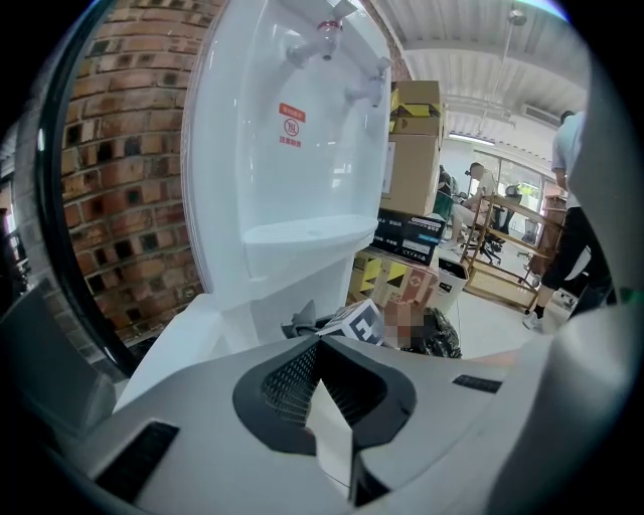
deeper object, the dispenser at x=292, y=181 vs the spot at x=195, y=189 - The dispenser at x=292, y=181
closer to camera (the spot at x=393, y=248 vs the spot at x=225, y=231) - The spot at x=225, y=231
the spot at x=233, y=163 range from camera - 0.08 meters
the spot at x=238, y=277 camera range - 0.11 meters
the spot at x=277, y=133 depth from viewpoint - 0.12 meters
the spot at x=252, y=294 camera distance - 0.12 meters
